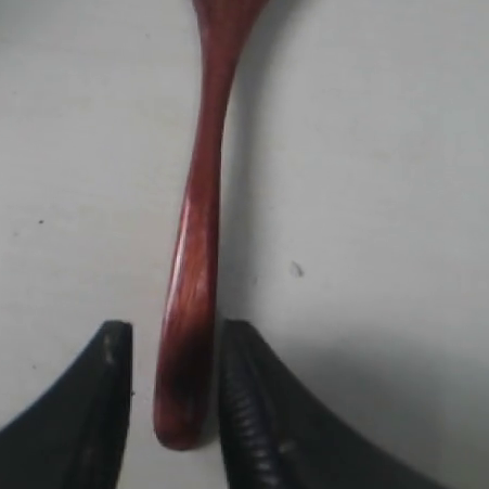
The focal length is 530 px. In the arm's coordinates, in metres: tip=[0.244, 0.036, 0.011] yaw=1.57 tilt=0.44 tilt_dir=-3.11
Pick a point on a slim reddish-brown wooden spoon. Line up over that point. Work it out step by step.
Slim reddish-brown wooden spoon: pixel (230, 4)
Where the gripper would land: (179, 342)
Gap right in the picture ≈ 0.013 m
Gap up in the picture ≈ 0.095 m
Picture right, in the arm's axes = (cos(yaw), sin(yaw)) = (cos(1.57), sin(1.57)) = (0.001, 1.000)
Picture up, in the arm's axes = (-sin(yaw), cos(yaw)) = (-1.000, 0.001)
Move = gap right × picture right + gap up × picture up = 0.013 × (0.001, 1.000) + 0.095 × (-1.000, 0.001) = (-0.095, 0.013) m
Target = tip + move = (0.244, 0.036) + (-0.095, 0.013) = (0.149, 0.049) m
Length of the move = √((-0.095)² + 0.013²) = 0.096 m
Lined up before the move (within 0.02 m)? 0.096 ≥ 0.02, so no
